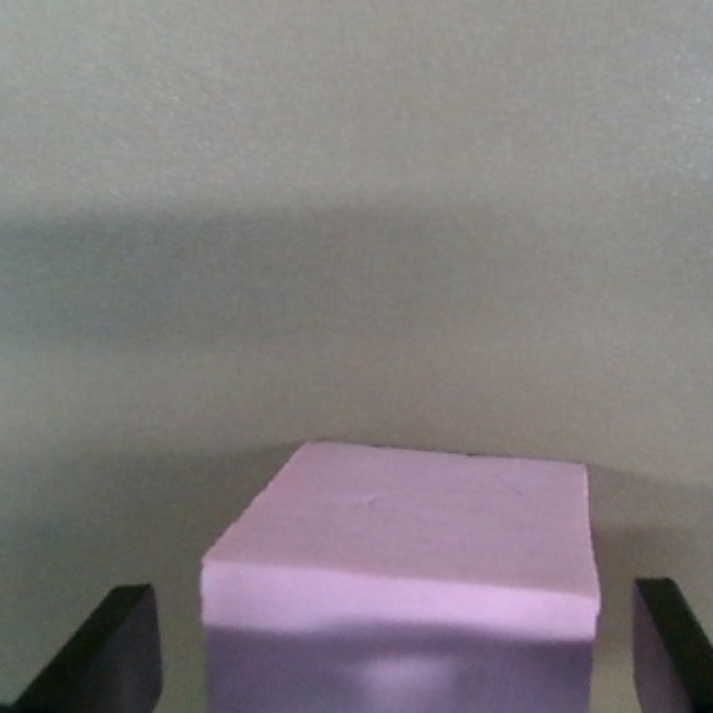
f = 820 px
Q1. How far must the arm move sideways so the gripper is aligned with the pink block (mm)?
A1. 3 millimetres right

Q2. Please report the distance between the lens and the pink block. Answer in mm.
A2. 124 millimetres

